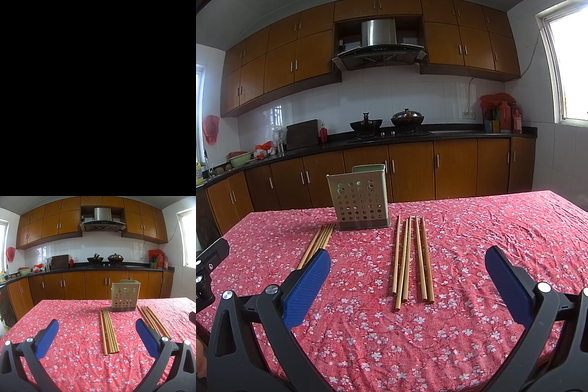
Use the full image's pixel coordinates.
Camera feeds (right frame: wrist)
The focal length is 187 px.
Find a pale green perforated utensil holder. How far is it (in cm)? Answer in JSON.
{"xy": [360, 199], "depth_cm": 41.3}
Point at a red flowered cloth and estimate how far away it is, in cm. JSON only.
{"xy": [514, 241], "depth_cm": 34.1}
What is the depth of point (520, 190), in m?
1.775
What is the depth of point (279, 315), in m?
0.048
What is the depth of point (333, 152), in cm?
142.7
